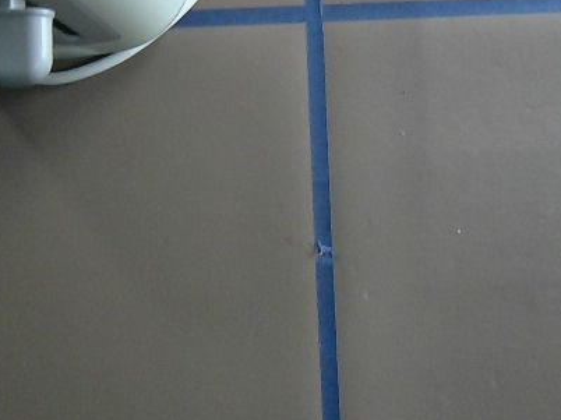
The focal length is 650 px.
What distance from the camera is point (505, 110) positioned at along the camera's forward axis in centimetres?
35.9

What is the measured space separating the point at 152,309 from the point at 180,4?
0.17 metres

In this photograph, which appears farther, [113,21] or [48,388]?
[48,388]

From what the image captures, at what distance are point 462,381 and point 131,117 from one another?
0.24 metres

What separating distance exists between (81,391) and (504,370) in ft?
0.77

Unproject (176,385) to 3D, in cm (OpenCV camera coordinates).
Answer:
(-5.7, 9.7, 36.8)

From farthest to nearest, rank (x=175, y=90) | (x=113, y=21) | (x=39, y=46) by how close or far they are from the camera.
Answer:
(x=175, y=90), (x=113, y=21), (x=39, y=46)

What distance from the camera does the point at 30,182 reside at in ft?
1.20

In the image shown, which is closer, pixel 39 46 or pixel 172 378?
pixel 39 46

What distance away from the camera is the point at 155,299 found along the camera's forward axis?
14.42 inches

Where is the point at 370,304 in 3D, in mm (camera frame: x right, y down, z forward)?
(50, 53, 365)

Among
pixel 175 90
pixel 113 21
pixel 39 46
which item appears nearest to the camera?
pixel 39 46

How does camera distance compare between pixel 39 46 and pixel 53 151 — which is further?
pixel 53 151

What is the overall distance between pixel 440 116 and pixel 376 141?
0.128ft

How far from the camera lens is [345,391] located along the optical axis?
14.44 inches

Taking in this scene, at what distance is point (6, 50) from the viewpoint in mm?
226

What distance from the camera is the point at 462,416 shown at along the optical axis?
1.201 ft

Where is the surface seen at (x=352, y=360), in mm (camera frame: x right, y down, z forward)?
(40, 84, 366)

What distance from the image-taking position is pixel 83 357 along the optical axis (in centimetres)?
36.8

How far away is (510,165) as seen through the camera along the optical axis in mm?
360

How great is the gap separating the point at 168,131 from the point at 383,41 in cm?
13.1

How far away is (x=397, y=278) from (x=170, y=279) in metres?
0.13

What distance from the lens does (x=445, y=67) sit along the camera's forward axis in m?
0.36
